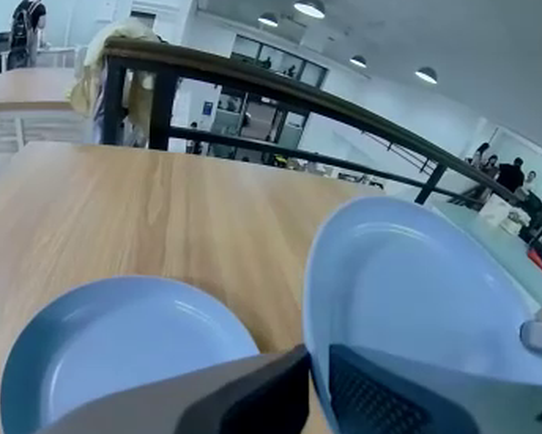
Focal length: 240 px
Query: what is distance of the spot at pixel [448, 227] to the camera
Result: Around 18.8 cm.
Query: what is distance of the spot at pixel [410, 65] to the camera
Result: Around 467.8 cm.
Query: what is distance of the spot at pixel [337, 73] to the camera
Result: Around 636.1 cm.
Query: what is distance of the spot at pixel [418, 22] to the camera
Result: Around 339.9 cm.
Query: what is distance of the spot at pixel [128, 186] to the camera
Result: Around 45.3 cm.
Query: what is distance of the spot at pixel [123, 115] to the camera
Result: Around 72.2 cm.
